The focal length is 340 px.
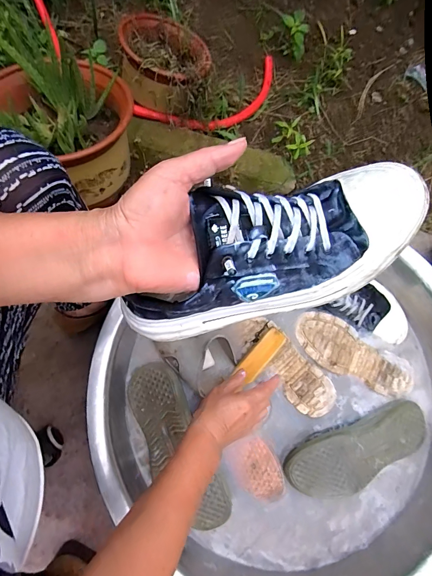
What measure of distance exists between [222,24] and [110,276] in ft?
3.90

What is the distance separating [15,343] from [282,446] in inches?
18.08

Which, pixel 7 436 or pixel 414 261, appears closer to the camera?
pixel 7 436

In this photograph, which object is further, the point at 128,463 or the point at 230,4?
the point at 230,4

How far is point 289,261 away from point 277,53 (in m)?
1.01

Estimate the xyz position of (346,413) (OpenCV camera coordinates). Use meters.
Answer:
(0.239, 0.231, 0.623)

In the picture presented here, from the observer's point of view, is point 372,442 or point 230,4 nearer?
point 372,442

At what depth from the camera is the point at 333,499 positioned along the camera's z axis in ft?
1.90

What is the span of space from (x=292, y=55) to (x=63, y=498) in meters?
1.22

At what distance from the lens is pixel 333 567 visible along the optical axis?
0.55 m

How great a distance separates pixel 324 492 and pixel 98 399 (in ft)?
1.32

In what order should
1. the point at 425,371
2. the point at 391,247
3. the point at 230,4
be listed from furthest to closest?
the point at 230,4 → the point at 425,371 → the point at 391,247

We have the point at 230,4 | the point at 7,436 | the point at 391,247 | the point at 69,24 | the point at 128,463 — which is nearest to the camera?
the point at 391,247

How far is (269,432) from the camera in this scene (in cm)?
59.4

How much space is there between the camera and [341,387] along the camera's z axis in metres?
0.63

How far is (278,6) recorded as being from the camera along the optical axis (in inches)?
44.20

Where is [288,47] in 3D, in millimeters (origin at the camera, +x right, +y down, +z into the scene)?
(213, -707, 1011)

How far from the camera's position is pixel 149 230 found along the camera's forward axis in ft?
0.75

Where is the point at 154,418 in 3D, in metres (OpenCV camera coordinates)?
(-0.100, 0.214, 0.558)

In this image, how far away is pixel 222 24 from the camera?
108.7 centimetres

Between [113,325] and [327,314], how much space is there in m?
0.39

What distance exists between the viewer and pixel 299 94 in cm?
96.1

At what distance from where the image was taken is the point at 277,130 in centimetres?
96.1
